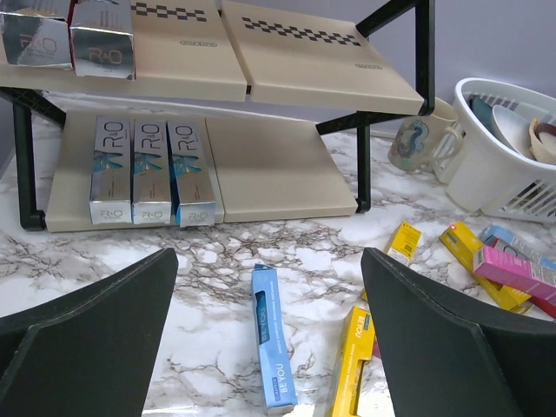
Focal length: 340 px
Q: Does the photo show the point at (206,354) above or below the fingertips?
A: The point at (206,354) appears below the fingertips in the photo.
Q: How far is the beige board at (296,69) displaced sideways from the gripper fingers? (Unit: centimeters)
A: 2.6 cm to the right, more or less.
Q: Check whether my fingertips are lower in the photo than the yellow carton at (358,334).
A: No.
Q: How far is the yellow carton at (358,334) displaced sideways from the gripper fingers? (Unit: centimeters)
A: 10.1 cm to the right, more or less.
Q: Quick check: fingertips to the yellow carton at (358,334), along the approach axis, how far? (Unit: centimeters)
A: Roughly 7.0 cm ahead of the tips.
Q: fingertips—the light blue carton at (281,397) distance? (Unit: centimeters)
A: Around 25.8 cm, I'd say.
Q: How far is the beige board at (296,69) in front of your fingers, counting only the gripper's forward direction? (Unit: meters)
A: 0.316 m forward.
